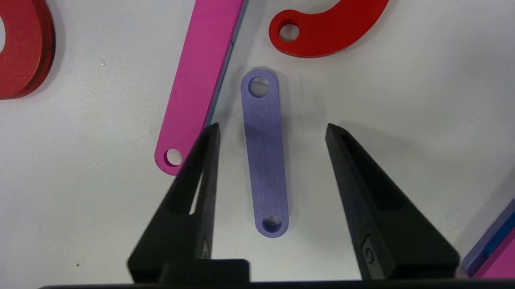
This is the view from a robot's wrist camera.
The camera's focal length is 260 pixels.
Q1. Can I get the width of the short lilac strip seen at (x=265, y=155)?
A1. Approx. 19 millimeters.

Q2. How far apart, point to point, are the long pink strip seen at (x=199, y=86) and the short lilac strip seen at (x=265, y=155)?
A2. Approx. 47 millimeters.

